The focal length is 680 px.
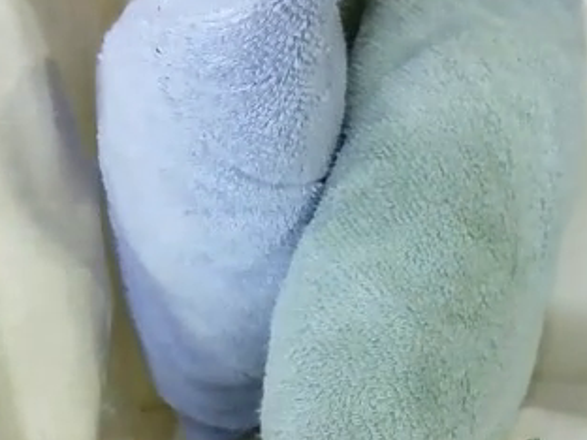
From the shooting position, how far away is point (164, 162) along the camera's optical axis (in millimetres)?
179

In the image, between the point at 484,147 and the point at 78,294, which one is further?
the point at 78,294

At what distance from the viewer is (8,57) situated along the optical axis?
193 mm

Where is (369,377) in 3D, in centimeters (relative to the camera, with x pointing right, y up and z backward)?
(1.6, -3.3, -14.2)

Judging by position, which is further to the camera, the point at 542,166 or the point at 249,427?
the point at 249,427

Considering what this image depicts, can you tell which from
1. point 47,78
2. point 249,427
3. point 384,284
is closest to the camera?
point 384,284

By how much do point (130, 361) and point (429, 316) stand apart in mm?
153

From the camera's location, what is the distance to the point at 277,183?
6.88 inches

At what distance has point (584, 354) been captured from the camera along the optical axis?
0.283 metres

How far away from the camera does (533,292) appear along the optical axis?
0.172 metres

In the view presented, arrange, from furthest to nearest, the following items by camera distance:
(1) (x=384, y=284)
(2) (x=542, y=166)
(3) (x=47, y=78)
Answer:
(3) (x=47, y=78) > (2) (x=542, y=166) > (1) (x=384, y=284)

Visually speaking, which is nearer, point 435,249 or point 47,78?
point 435,249

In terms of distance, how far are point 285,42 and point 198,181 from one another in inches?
1.91

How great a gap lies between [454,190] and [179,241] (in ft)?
0.267

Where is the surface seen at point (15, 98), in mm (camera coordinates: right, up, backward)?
(-86, 38, -198)

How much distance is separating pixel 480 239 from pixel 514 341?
2.9cm

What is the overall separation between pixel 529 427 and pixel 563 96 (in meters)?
0.116

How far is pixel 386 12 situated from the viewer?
190mm

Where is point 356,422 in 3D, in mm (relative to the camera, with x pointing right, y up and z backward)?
(13, -42, -137)

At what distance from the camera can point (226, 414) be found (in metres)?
0.263

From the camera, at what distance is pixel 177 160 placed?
17.6 centimetres

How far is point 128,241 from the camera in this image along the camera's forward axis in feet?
0.707

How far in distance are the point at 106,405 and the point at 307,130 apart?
13.1 centimetres
